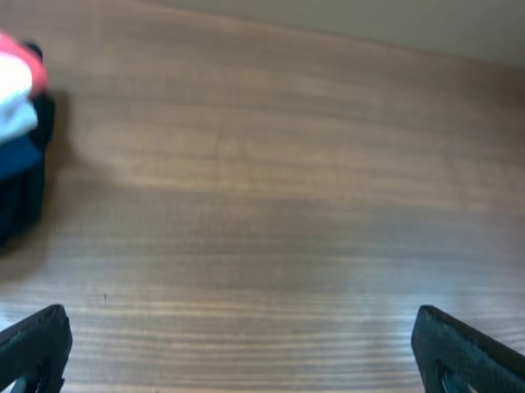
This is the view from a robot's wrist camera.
How much distance separates the camera from pixel (384, 204) in mm? No need to be exact. Digits only.
Answer: 492
which one is more distant pixel (270, 110) or pixel (217, 250)
Answer: pixel (270, 110)
What's the camera's distance to pixel (483, 230) in mm? No need to be exact. Digits only.
Answer: 516
i need the depth for pixel (180, 221)
(Unit: mm) No need to be exact. Digits only.
Answer: 397
What's the range from the camera to pixel (298, 361) in mm? No need to be exact. Digits only.
Answer: 352
What's the distance from my viewpoint to pixel (407, 125) in mm? No need to be exact. Digits only.
Answer: 598
